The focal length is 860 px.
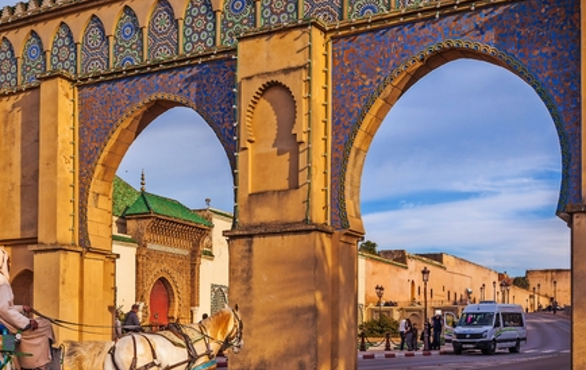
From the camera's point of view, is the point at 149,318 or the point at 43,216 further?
the point at 149,318

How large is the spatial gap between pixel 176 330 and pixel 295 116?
6.66 m

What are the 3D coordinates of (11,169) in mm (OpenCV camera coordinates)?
(-6020, -337, 17931)

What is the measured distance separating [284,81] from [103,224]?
540cm

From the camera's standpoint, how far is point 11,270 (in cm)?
1775

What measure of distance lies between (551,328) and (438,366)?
41.2 meters

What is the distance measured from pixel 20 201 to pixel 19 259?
48.6 inches

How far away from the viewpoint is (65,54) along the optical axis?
58.2 ft

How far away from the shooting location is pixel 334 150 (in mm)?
14862

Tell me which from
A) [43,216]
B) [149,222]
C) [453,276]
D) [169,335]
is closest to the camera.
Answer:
[169,335]

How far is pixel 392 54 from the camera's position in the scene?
14441mm

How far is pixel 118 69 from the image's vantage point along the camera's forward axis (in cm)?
1695

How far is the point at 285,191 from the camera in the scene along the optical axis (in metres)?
14.7

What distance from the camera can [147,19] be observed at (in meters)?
16.8

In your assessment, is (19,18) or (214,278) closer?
(19,18)

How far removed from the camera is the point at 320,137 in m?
14.7

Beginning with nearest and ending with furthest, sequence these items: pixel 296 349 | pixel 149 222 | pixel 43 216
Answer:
pixel 296 349
pixel 43 216
pixel 149 222

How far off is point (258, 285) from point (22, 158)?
6451 millimetres

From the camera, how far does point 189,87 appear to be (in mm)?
16219

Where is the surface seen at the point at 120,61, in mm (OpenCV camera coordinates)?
(-3463, -2490, 17079)

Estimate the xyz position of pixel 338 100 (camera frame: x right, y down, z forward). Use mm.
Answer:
(773, -1457, 14957)

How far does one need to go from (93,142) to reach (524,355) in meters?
19.4
